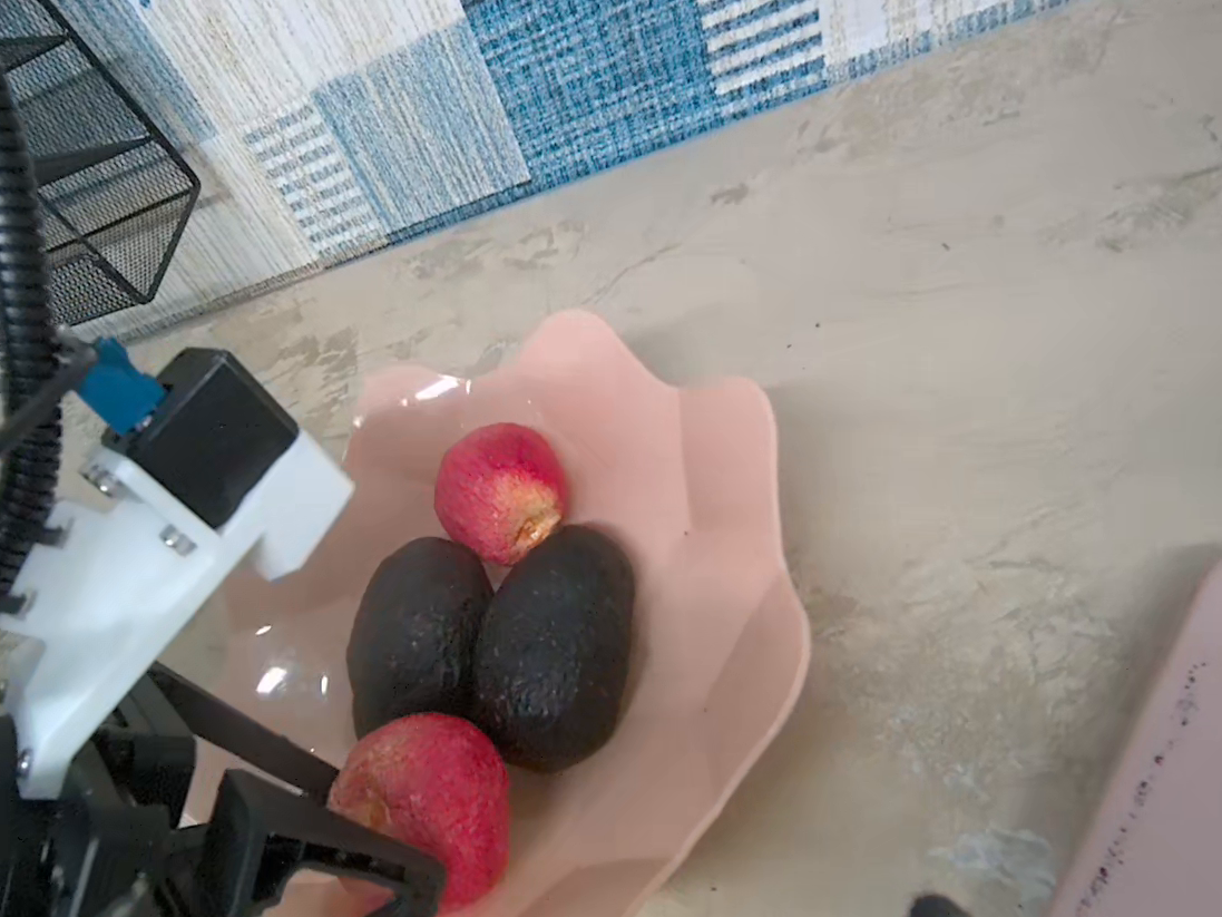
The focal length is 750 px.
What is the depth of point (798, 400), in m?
0.341
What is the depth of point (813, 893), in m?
0.234
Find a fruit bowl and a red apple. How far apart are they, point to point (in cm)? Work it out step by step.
Fruit bowl: pixel (667, 454), depth ≈ 30.5 cm
Red apple: pixel (504, 481), depth ≈ 30.1 cm
Offset across the image ≈ 6.7 cm
Depth offset = 30.5 - 30.1 = 0.4 cm
Straight-line distance = √(offset across the image² + depth offset²) = √(6.7² + 0.4²) = 6.7 cm
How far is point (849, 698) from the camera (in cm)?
26.1
